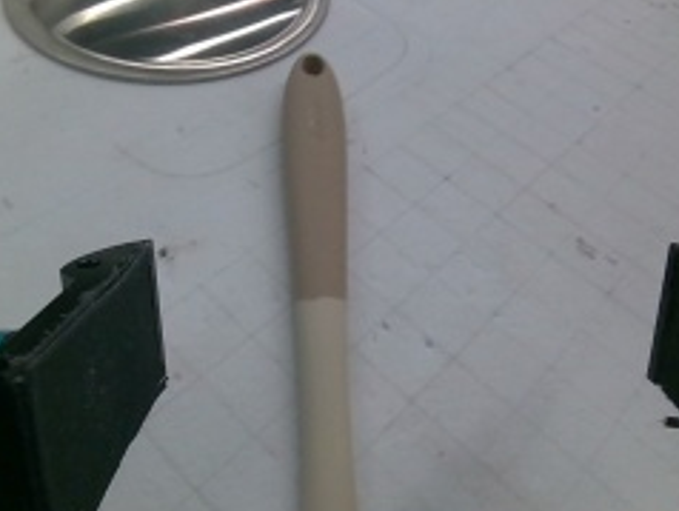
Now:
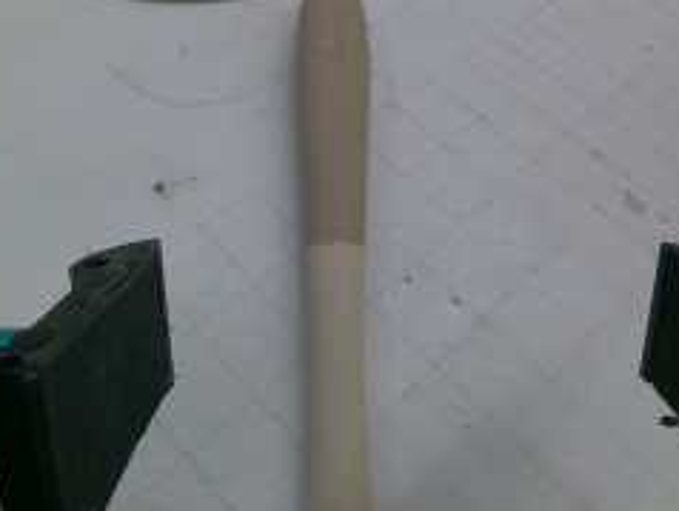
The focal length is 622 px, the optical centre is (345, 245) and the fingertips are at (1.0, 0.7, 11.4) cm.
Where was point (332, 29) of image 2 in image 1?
[312, 112]
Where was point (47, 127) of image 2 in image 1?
[60, 202]
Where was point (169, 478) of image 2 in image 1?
[182, 510]
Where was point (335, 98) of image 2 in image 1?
[316, 167]
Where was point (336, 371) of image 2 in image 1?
[325, 409]
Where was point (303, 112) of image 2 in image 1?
[289, 180]
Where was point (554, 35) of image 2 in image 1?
[510, 99]
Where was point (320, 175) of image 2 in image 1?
[306, 236]
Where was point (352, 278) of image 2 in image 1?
[336, 326]
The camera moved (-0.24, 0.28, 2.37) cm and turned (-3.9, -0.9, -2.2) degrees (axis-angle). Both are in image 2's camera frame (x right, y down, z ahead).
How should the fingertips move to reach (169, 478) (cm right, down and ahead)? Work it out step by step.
Same point in image 1: (182, 510)
Lens distortion: small
With the camera's turn undone = (182, 510) rotated by (3.9, 0.9, 2.2) degrees = (187, 454)
Shift in y = 454 - 478 = -24 px
Pixels from centre = 454 - 245 = 209 px
Depth = (focal length * move down - pixels from centre * move ahead) / shift = (622 * 0.28 - 209 * 2.37) / (-24) = (174.16 - 495.33) / (-24) = -321.17 / (-24) = 13.4 cm
Right of the camera = (x - centre x) * depth / focal length = (169 - 345) * 13.4 / 622 = -3.8 cm
Down from the camera = (y - centre y) * depth / focal length = (478 - 245) * 13.4 / 622 = 5.0 cm
Offset = (right, down, depth) - fingertips = (-3.8, 5.0, 13.4) - (1.0, 0.7, 11.4) = (-4.8, 4.3, 2.0) cm
Would closing now pinch that exact spot? no
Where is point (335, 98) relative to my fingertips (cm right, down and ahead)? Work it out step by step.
Same point in image 1: (316, 167)
Lens distortion: small
With the camera's turn undone = (316, 167) rotated by (3.9, 0.9, 2.2) degrees = (329, 123)
Shift in y = 123 - 98 = 25 px
Pixels from centre = 123 - 245 = -122 px
Depth = (focal length * move down - pixels from centre * move ahead) / shift = (622 * 0.28 - (-122) * 2.37) / 25 = (174.16 - (-289.14)) / 25 = 463.3 / 25 = 18.5 cm
Right of the camera = (x - centre x) * depth / focal length = (335 - 345) * 18.5 / 622 = -0.3 cm
Down from the camera = (y - centre y) * depth / focal length = (98 - 245) * 18.5 / 622 = -4.4 cm
Offset = (right, down, depth) - fingertips = (-0.3, -4.4, 18.5) - (1.0, 0.7, 11.4) = (-1.3, -5.1, 7.1) cm
Would closing now pinch that exact spot? no
